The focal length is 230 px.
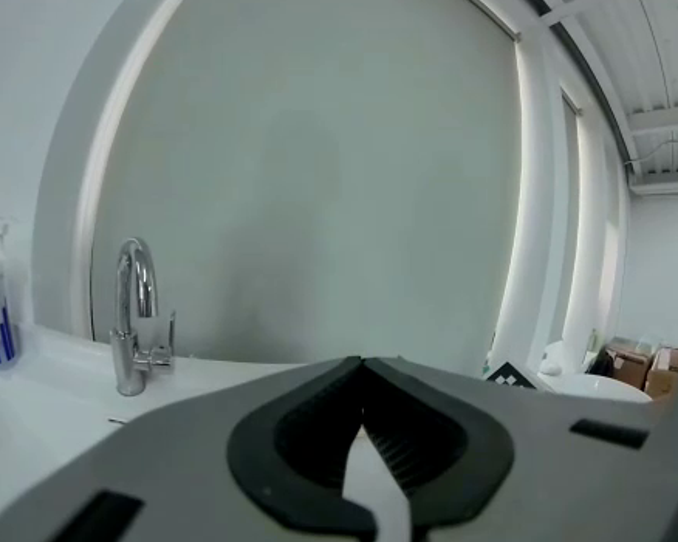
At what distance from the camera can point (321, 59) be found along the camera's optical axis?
550 mm

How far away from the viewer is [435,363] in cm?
89.7

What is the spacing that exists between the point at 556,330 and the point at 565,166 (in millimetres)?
1266

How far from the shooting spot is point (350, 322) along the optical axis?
2.383 ft

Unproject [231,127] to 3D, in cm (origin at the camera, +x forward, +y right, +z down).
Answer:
(51.8, -28.7, -36.2)

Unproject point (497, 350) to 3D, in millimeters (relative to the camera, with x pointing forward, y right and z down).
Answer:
(1015, 795, 426)

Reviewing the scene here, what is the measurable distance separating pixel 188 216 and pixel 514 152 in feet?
4.60

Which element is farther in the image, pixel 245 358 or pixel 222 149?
pixel 245 358

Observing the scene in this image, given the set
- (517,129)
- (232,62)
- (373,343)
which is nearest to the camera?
(232,62)

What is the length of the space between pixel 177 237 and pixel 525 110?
167.7 centimetres

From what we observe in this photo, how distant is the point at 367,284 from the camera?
0.72m

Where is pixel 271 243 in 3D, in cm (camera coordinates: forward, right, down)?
(60.7, -17.8, -7.0)

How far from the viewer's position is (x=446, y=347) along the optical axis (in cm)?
90.4

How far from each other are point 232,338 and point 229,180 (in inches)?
16.24

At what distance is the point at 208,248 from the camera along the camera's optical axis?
55.3cm

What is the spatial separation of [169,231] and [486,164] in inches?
46.18

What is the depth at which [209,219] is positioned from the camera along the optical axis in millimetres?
543

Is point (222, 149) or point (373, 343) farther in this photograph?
point (373, 343)

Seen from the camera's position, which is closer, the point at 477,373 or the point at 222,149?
the point at 222,149

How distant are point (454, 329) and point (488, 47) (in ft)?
4.83

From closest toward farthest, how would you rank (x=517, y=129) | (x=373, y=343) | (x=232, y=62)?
(x=232, y=62) < (x=373, y=343) < (x=517, y=129)

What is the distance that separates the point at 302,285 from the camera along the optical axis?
65.4cm

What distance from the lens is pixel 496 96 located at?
816 millimetres
